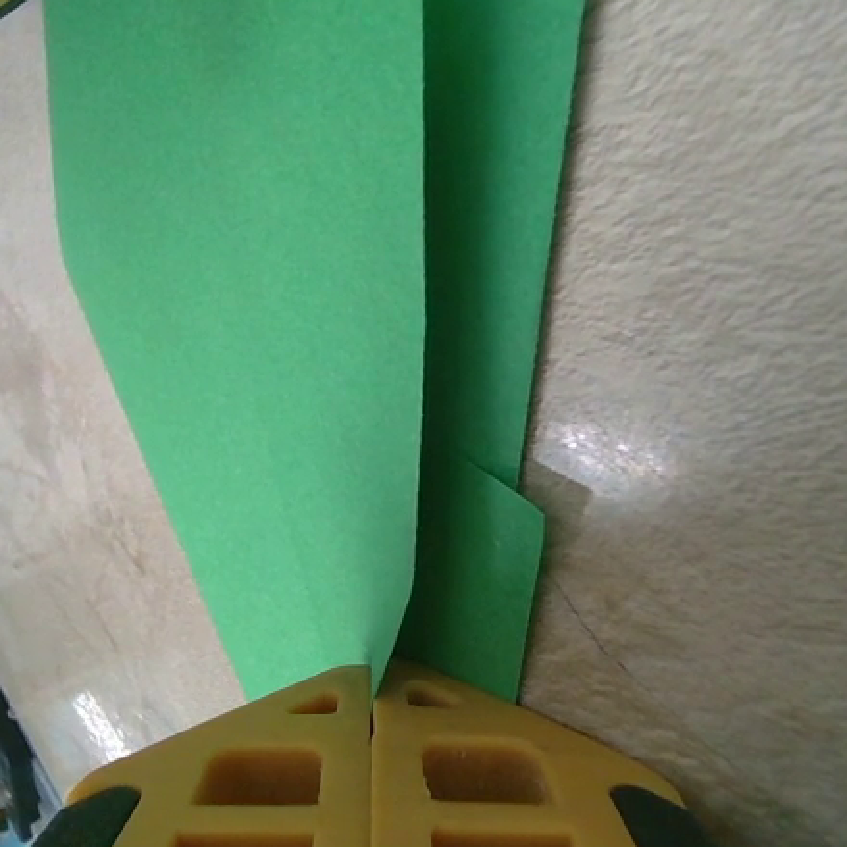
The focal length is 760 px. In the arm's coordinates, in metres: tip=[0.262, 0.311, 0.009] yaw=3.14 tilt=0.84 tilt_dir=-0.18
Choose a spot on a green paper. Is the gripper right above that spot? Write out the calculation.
Green paper: at (237, 110)
Going straight down, the gripper lands at: (390, 691)
Error right in the picture ≈ -0.017 m
Error up in the picture ≈ 0.068 m
Picture right, in the arm's axes = (cos(yaw), sin(yaw)) = (cos(3.14), sin(3.14)) = (-1.000, 0.002)
Picture up, in the arm's axes = (-sin(yaw), cos(yaw)) = (-0.002, -1.000)
Move = error right × picture right + error up × picture up = -0.017 × (-1.000, 0.002) + 0.068 × (-0.002, -1.000) = (0.017, -0.068) m
Goal = tip + move = (0.262, 0.311) + (0.017, -0.068) = (0.279, 0.243) m
Distance to move = √(0.017² + (-0.068)²) = 0.070 m
Lined up (within 0.02 m)? 0.070 ≥ 0.02, so no
